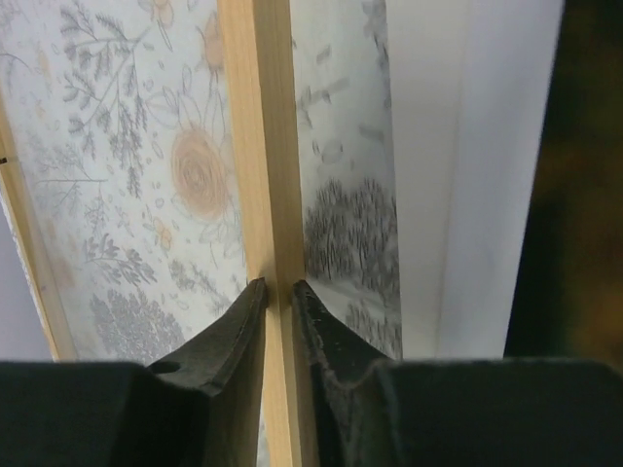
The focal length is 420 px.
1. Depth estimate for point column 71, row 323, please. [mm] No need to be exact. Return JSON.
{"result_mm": 387}
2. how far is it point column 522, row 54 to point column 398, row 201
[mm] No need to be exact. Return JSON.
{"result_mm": 45}
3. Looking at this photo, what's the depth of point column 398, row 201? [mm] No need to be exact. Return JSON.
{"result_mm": 119}
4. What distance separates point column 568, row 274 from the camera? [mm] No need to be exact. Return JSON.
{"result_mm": 97}
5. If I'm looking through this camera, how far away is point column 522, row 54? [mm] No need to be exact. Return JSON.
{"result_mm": 90}
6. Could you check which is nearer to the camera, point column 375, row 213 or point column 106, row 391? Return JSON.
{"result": "point column 106, row 391"}
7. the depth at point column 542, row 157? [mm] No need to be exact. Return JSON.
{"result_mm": 93}
